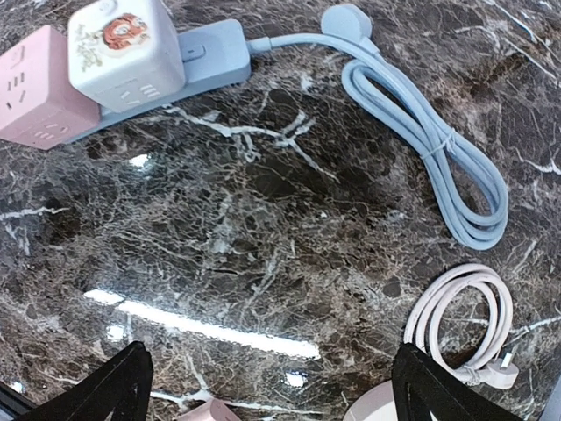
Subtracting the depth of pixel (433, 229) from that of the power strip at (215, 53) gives -3 centimeters.
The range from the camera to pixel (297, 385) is 22 centimeters.
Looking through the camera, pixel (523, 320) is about 21 centimeters away.
